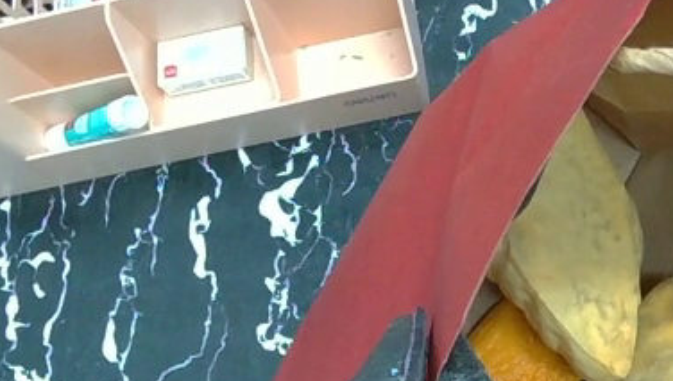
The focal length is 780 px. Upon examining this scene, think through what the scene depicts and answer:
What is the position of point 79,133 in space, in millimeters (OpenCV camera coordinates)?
(-151, -33, 490)

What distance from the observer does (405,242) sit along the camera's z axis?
0.16 metres

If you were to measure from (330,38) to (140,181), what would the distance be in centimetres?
15.3

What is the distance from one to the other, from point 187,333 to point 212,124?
0.13 m

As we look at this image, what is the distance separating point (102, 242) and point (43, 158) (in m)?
0.06

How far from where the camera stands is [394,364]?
113mm

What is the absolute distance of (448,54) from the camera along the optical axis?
1.604ft

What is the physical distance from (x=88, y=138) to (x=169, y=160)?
50 millimetres

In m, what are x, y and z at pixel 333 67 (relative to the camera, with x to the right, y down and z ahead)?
(0.000, -0.078, 0.506)

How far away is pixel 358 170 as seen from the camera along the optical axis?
478 millimetres

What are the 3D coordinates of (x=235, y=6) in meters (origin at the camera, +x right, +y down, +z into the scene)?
(-0.057, -0.107, 0.470)

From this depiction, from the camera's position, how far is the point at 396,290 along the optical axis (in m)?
0.15

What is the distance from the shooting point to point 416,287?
0.14 meters

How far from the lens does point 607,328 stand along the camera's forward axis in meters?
0.28

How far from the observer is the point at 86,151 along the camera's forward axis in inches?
19.39

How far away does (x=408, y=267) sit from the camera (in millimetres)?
150

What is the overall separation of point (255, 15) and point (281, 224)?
0.12m

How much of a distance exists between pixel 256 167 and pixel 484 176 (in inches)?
14.53
